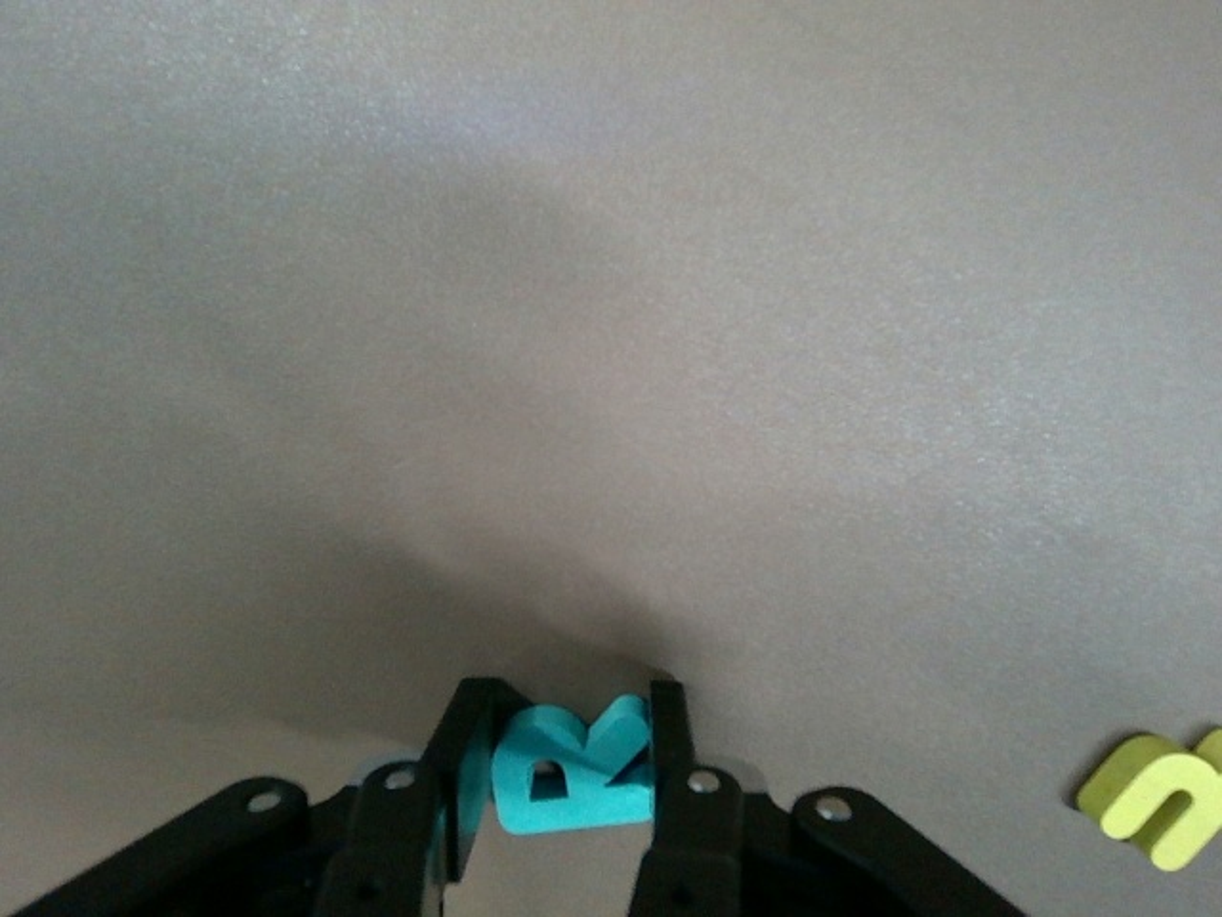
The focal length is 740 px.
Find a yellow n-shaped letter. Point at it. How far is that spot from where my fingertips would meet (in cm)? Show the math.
Where the fingertips would meet: at (570, 746), depth ≈ 16.4 cm
Yellow n-shaped letter: at (1127, 797), depth ≈ 15.4 cm
Ahead = object depth − fingertip depth = 15.4 − 16.4 = -1.0 cm
Right of the fingertips ≈ 11.8 cm
Down from the fingertips ≈ 0.7 cm
Total distance = √(ahead² + right² + down²) = √((-1.0)² + 11.8² + 0.7²) = 11.9 cm
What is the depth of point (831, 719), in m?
0.16
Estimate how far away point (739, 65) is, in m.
0.13
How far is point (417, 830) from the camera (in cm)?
10.1
